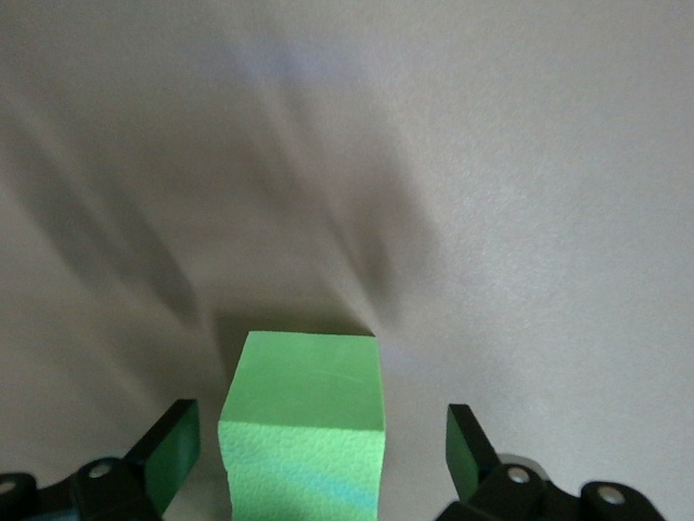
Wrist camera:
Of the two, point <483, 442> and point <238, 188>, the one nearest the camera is point <483, 442>.
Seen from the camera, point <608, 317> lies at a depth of 7 inches.
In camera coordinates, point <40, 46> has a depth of 6 inches.
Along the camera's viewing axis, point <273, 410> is 6 inches out.
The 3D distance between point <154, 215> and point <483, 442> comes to 6 inches.
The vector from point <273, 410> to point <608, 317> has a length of 6 inches.
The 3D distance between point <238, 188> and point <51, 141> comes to 3 inches.
